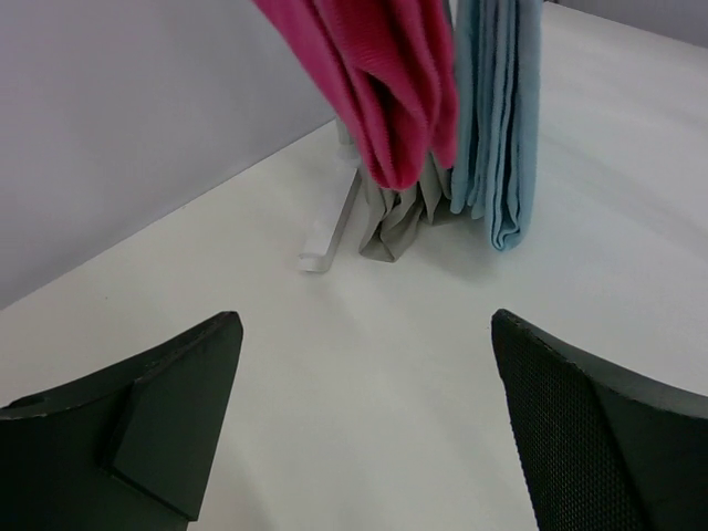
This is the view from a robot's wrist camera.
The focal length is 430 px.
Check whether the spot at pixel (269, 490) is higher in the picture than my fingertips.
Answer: no
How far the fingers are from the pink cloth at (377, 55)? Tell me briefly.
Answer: approx 10.0 cm
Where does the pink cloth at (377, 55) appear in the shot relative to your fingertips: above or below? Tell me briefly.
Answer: The pink cloth at (377, 55) appears above the fingertips in the shot.
